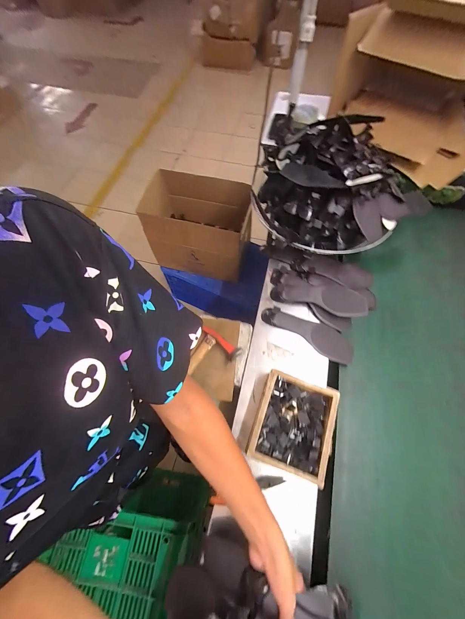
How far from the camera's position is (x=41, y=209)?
0.17m

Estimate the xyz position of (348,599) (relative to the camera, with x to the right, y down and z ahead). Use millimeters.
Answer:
(176, 441, 369)

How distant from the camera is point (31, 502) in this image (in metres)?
0.20

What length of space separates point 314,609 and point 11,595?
405 mm

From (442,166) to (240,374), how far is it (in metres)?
0.97

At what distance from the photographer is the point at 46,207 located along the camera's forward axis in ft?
0.56

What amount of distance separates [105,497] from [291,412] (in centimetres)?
36.9

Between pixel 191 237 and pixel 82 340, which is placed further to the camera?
pixel 191 237

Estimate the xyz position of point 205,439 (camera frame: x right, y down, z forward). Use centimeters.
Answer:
(-3.9, 18.6, 34.7)

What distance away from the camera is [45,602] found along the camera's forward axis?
0.971ft

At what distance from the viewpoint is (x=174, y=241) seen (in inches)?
42.87

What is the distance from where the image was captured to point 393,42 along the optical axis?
30.86 inches

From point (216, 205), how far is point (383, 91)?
0.82m

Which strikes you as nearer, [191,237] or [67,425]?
[67,425]

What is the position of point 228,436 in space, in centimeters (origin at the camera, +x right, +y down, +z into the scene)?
(-0.6, 18.8, 36.0)

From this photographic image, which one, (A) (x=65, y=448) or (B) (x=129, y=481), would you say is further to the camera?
(B) (x=129, y=481)

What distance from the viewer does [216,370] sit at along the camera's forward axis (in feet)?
1.84

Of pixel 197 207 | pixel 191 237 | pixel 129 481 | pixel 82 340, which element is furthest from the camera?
pixel 197 207

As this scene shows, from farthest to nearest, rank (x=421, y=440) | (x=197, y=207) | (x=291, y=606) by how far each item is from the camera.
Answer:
(x=197, y=207) → (x=421, y=440) → (x=291, y=606)

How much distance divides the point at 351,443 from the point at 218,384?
0.47 metres

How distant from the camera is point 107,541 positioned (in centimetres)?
63.1

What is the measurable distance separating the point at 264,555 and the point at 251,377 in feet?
1.00

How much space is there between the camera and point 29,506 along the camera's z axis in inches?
7.94
